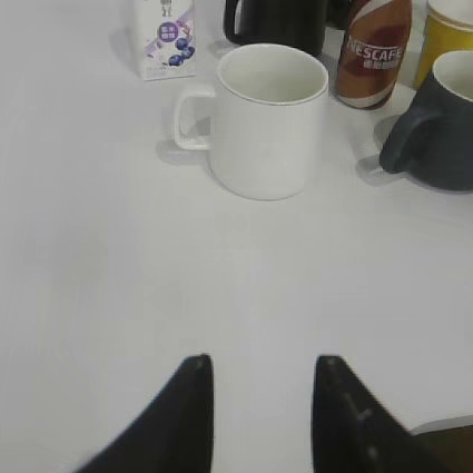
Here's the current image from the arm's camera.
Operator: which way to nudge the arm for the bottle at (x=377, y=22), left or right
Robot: Confirmed: right.
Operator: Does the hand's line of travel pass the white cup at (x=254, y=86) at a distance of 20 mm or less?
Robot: no
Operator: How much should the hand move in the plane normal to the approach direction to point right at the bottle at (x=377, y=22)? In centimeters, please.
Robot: The alignment correction needed for the bottle at (x=377, y=22) in gripper coordinates is 10.1 cm to the right and 8.3 cm up.
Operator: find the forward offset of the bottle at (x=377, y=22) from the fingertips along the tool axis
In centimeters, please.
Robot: The bottle at (x=377, y=22) is 39.7 cm ahead.
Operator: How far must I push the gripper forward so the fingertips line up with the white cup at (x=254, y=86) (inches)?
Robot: Estimated 13.4 in.
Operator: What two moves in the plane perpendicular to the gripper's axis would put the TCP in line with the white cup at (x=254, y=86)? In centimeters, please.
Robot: It's 0.2 cm to the left and 3.7 cm up.
